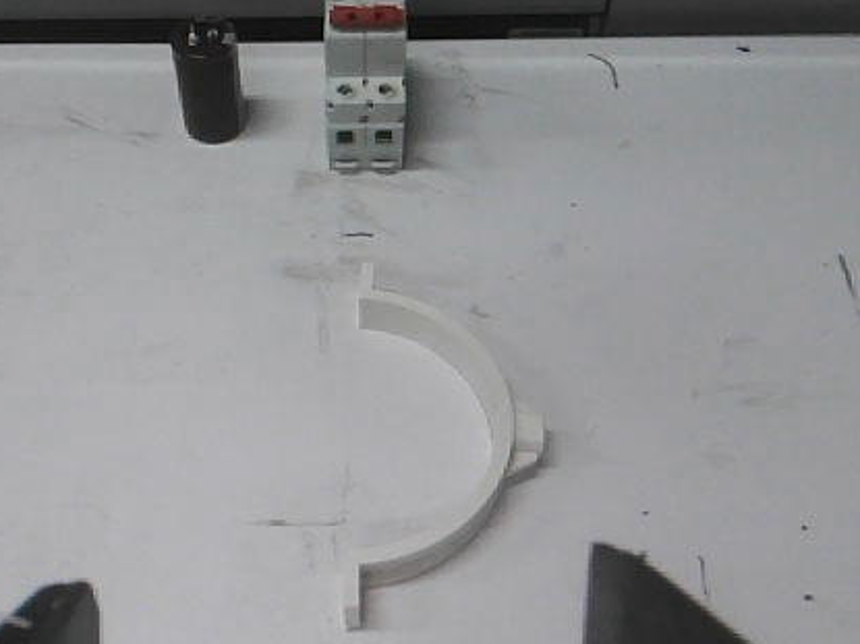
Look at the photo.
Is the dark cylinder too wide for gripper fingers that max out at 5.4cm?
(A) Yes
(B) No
(B) No
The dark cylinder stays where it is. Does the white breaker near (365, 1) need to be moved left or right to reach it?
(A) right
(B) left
(B) left
